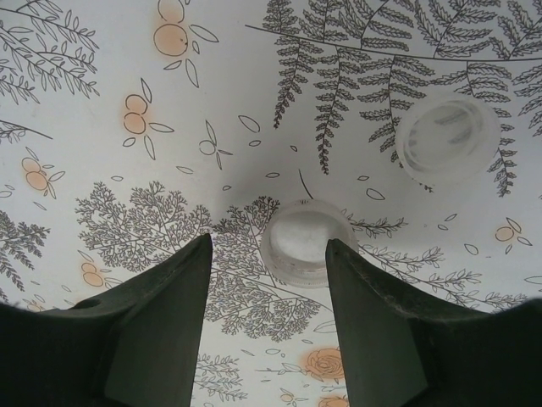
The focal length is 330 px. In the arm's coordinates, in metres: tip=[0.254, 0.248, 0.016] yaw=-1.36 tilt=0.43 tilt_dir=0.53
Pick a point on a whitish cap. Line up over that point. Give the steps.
Whitish cap: at (306, 240)
Going straight down, the gripper lands at: (271, 236)
Error right in the image: about 0.016 m
Error up in the image: about -0.001 m
Image right, in the arm's axes = (cos(yaw), sin(yaw)) = (cos(-1.36), sin(-1.36)) = (0.209, -0.978)
Image up, in the arm's axes = (-sin(yaw), cos(yaw)) = (0.978, 0.209)
Move = error right * image right + error up * image up = 0.016 * (0.209, -0.978) + (-0.001) * (0.978, 0.209) = (0.002, -0.016) m
Target = tip + move = (0.254, 0.248) + (0.002, -0.016) = (0.256, 0.232) m
Length of the move = sqrt(0.002^2 + (-0.016)^2) = 0.016 m
Lined up before moving (within 0.02 m)? 0.016 < 0.02, so yes
